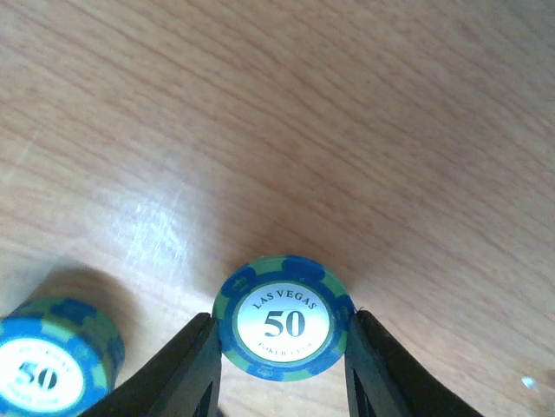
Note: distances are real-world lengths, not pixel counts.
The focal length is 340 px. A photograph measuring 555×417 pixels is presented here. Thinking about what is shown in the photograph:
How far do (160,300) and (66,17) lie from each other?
8.1 cm

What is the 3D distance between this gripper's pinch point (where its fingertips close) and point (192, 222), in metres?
0.039

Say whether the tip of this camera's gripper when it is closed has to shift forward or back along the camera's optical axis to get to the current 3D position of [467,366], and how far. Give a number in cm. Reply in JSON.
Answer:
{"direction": "forward", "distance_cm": 2.2}

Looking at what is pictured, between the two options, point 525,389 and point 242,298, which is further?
point 525,389

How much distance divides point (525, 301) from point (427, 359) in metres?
0.037

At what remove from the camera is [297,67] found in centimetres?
8.5

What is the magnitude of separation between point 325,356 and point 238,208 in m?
0.048

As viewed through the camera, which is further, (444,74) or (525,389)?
(525,389)

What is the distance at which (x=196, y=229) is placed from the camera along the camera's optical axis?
0.100 meters

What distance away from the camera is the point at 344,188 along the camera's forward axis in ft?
0.314

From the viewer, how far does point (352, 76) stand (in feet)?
0.282

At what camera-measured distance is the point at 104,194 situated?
96 mm

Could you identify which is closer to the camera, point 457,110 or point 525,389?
point 457,110

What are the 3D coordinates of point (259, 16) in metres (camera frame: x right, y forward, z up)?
(-0.004, 0.082, 0.046)

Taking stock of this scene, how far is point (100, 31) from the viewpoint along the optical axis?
82 millimetres

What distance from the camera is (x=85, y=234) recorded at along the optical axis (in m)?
0.100

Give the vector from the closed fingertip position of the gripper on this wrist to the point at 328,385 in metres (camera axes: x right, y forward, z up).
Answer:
(0.017, 0.024, -0.029)

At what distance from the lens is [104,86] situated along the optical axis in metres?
0.087

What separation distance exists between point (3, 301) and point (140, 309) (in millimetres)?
44

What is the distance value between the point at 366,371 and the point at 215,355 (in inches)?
1.53

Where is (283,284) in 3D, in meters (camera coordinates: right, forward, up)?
(0.001, 0.088, -0.020)

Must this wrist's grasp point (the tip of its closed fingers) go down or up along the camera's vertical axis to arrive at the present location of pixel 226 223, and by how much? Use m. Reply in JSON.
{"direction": "up", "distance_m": 0.029}

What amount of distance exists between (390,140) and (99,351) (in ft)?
0.337

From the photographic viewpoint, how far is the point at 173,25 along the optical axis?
0.269ft

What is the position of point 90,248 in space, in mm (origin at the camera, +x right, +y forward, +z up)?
(-57, 102, -12)
